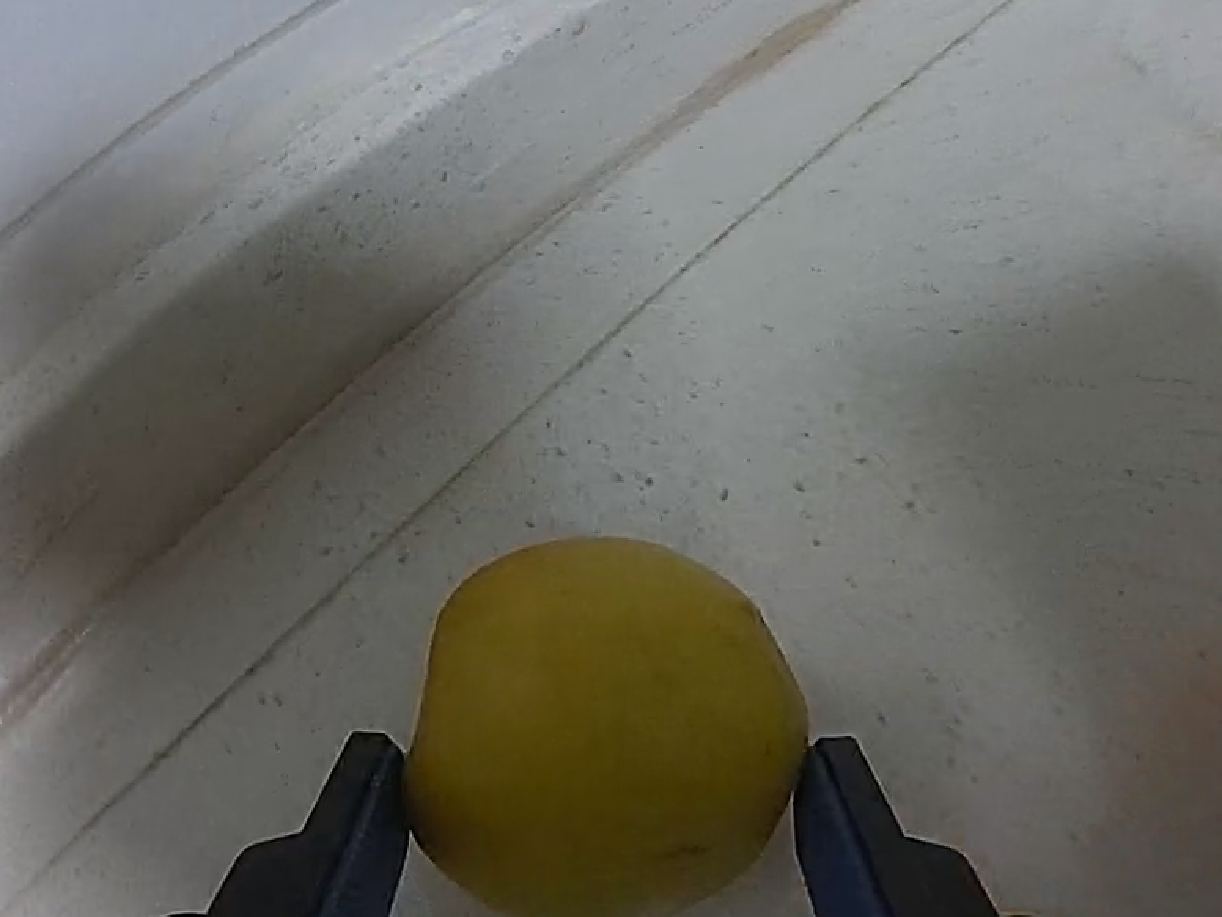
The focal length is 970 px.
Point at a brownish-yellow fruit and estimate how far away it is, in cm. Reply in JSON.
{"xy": [607, 741], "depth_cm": 10.0}
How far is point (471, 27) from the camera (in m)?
0.146
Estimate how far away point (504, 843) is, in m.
0.102
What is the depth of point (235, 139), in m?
0.130
